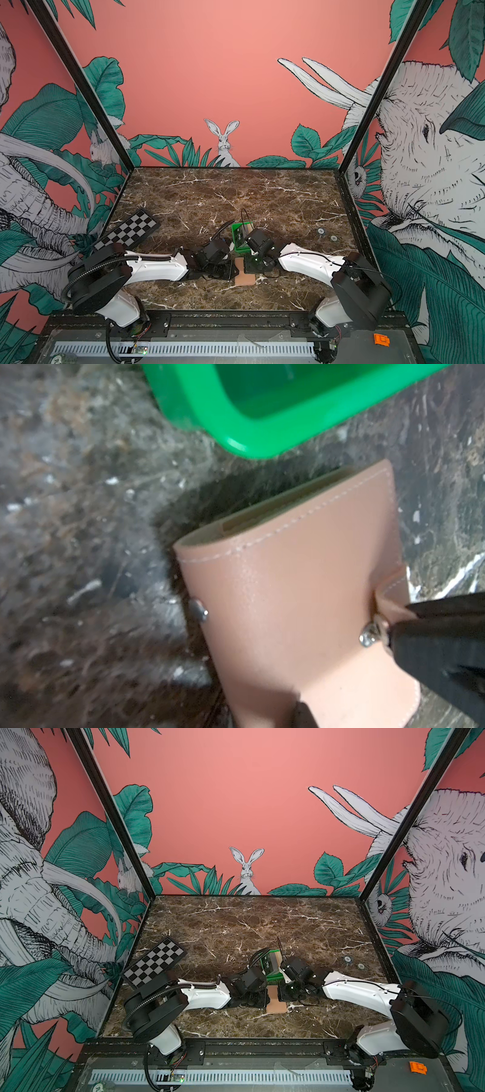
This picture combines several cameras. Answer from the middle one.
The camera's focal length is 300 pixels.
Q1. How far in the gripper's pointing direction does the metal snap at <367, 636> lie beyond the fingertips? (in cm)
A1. 1.9 centimeters

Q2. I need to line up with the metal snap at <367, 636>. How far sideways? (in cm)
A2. right by 3.8 centimeters

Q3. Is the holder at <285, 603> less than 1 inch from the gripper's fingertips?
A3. no

